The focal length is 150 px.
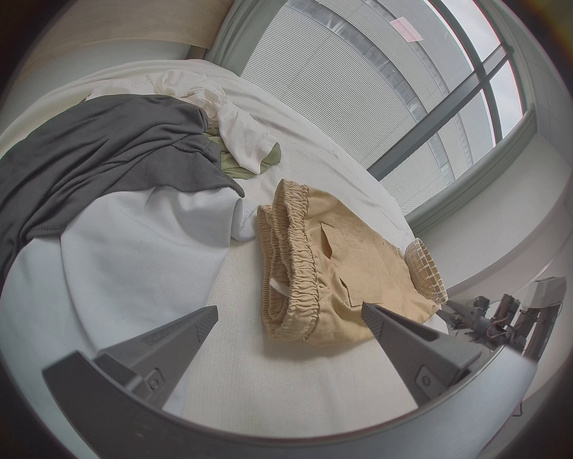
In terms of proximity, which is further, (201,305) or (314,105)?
(314,105)

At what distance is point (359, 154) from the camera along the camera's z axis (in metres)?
1.169

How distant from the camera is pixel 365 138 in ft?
3.486

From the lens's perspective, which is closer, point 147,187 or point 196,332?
point 196,332

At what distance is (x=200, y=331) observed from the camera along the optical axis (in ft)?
0.224

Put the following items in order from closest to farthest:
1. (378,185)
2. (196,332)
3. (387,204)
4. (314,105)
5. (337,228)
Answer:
(196,332), (337,228), (387,204), (314,105), (378,185)

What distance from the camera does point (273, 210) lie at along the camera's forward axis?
16.2 cm

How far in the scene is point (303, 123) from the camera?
0.632m

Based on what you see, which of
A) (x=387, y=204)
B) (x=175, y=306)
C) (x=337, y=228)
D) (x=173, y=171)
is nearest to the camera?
(x=175, y=306)

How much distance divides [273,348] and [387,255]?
357 mm

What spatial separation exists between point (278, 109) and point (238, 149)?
51.2cm

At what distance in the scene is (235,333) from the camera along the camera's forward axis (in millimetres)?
113

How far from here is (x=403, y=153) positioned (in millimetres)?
1010

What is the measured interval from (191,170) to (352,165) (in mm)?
909

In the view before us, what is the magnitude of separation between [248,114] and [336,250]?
0.301 metres

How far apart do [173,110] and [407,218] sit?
1.981 metres

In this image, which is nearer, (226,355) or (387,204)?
(226,355)

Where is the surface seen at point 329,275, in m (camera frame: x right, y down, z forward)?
(0.045, 0.048, 0.153)

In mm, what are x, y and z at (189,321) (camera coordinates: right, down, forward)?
(-48, 46, 63)

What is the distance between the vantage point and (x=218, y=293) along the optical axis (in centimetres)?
12.4

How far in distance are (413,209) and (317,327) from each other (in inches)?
77.88

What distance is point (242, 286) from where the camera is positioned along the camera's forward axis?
14.0 centimetres

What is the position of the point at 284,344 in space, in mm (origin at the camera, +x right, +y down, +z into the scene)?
(-1, 111, 129)
